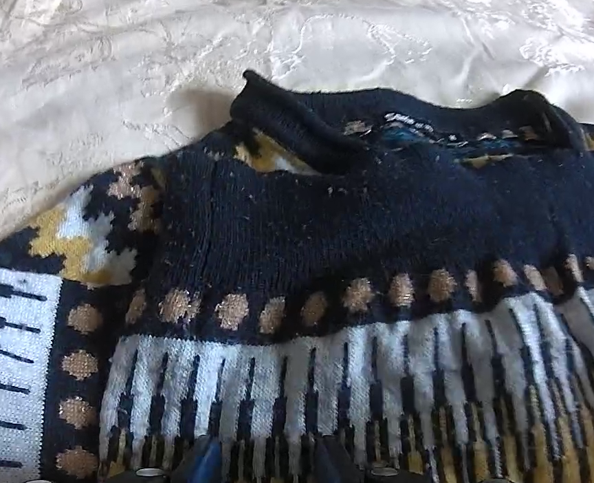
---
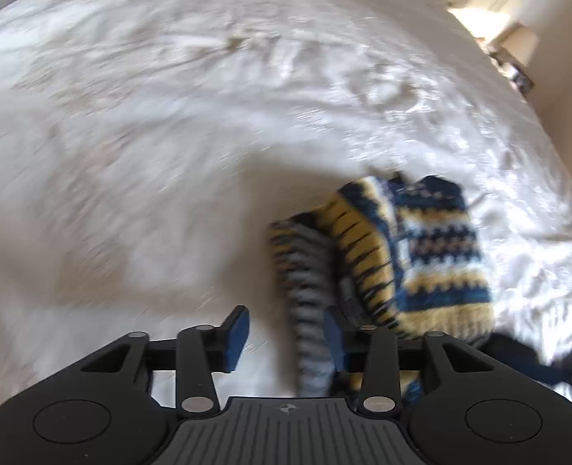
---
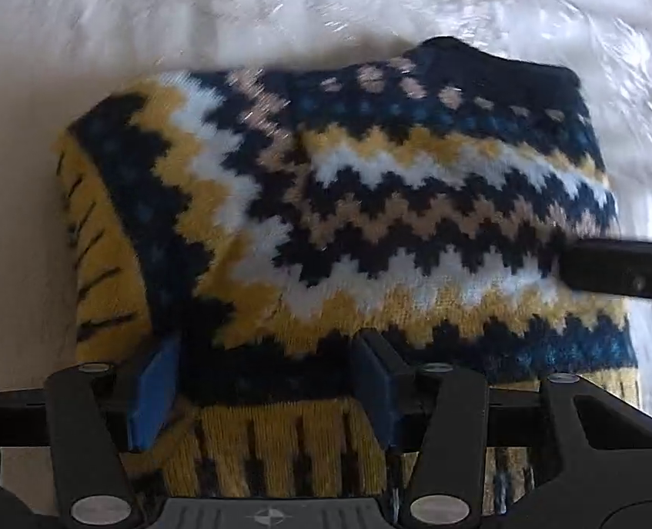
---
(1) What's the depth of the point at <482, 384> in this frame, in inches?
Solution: It's roughly 4.0 inches from the lens.
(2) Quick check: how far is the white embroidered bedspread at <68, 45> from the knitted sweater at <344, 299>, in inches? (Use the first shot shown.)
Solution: Around 9.6 inches, point to point.
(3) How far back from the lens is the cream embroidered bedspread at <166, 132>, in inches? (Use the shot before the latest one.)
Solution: I'd estimate 9.7 inches.
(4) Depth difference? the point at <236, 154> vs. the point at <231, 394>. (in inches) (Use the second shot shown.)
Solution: The gap is 3.4 inches.
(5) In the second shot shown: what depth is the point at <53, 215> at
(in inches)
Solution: Close to 6.8 inches.
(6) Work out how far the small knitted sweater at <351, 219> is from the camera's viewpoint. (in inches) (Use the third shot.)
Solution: Approximately 6.8 inches.
